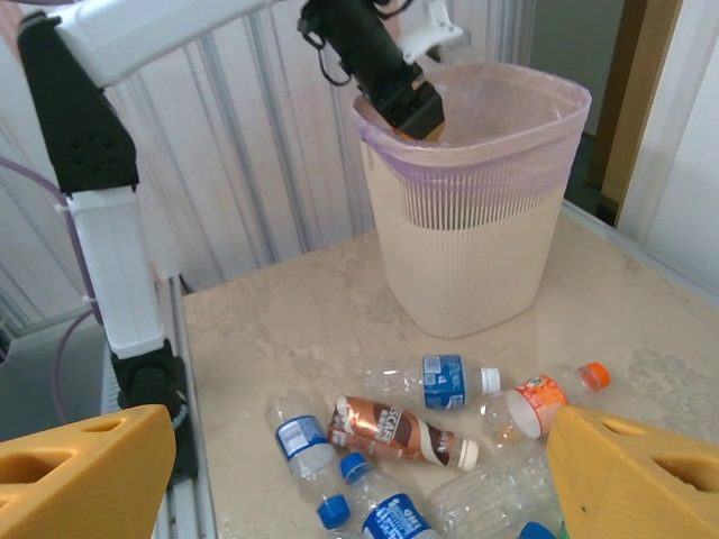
Depth estimate for point (695, 294), please. Tell me briefly.
Approximately 25 inches.
How far back from the lens is point (686, 235)? Tell me briefly.
Roughly 29 inches.
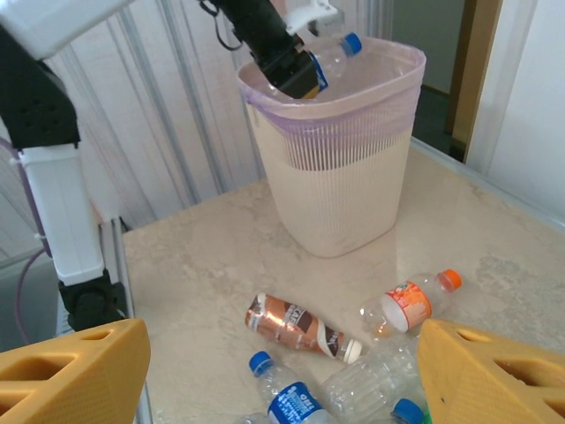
Depth estimate for point (186, 276), please. Tell me briefly.
Approximately 25 inches.
How far back from the lens is point (276, 132)? Tell me briefly.
Roughly 19 inches.
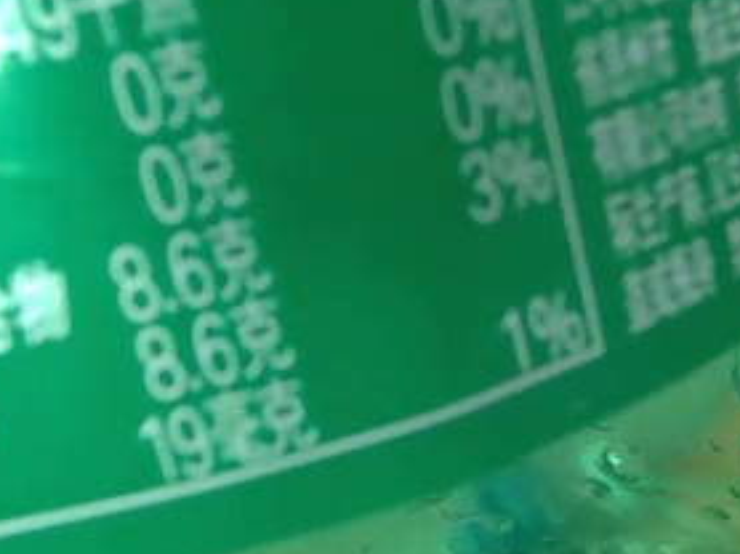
Depth estimate for point (19, 323), please. Tell me briefly.
Approximately 2 inches.
How far back from the lens is point (166, 416)? Tell me briefly.
Roughly 2 inches.
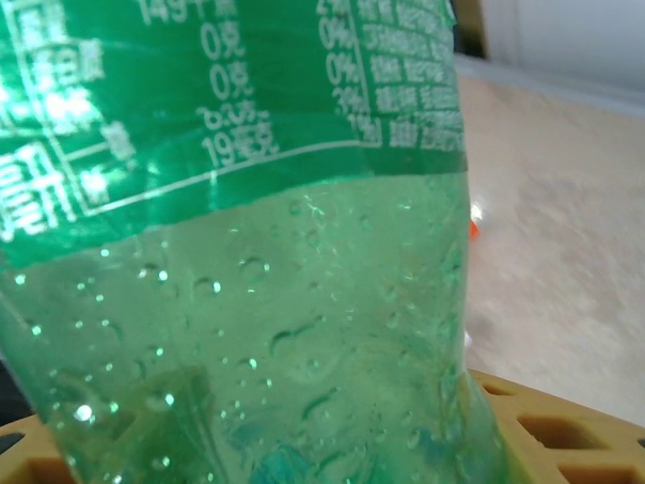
Depth estimate for point (490, 175), please. Tell me briefly.
Approximately 20 inches.
How far back from the lens is point (596, 479)? Tell me briefly.
Roughly 2 inches.
